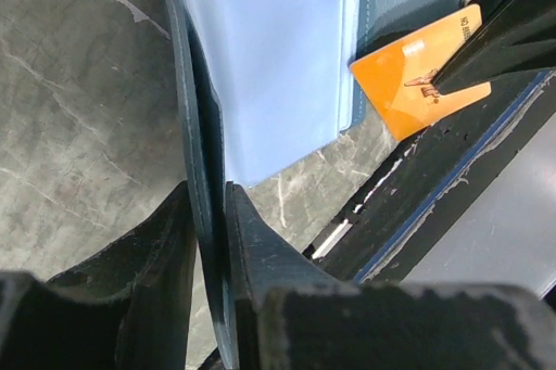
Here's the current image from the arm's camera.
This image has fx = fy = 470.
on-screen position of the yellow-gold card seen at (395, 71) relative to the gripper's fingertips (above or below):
Above
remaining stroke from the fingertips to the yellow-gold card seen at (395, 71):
72 mm
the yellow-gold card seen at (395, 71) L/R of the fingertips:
Right
